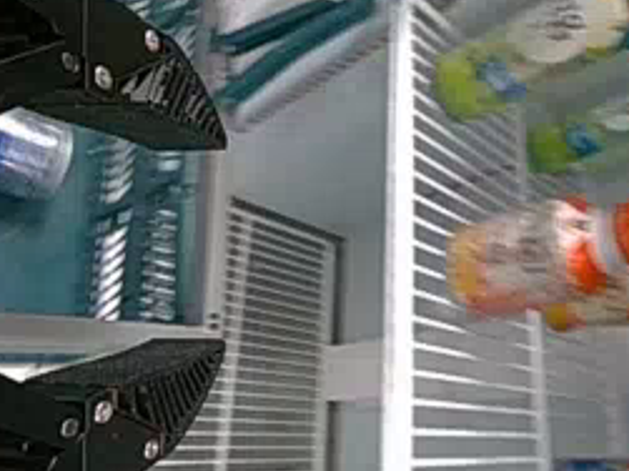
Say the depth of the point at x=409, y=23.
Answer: 419 millimeters
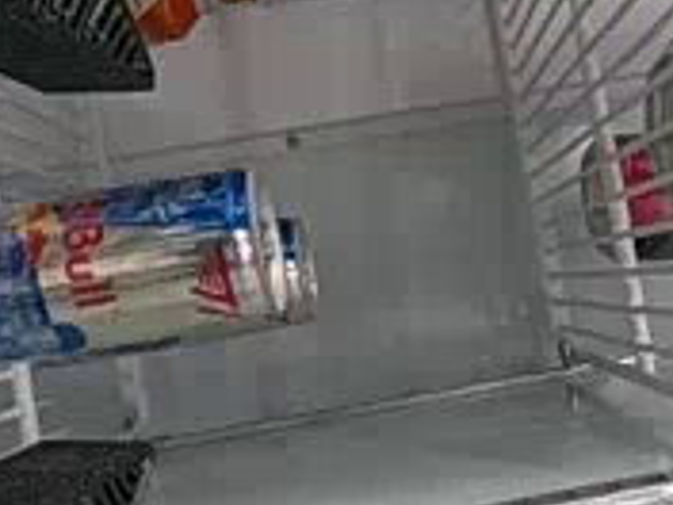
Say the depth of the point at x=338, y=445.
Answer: 437 millimeters
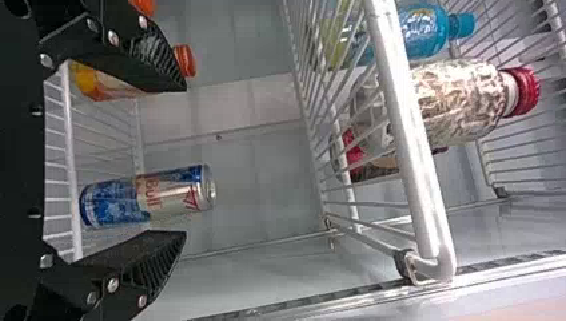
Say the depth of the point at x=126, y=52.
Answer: 125 millimeters
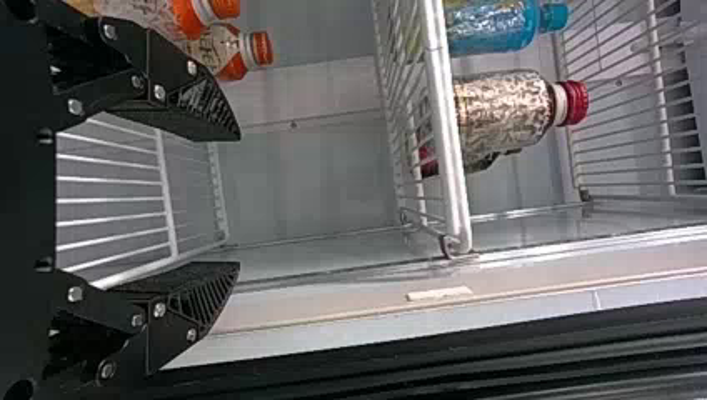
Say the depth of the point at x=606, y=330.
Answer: 129 millimeters
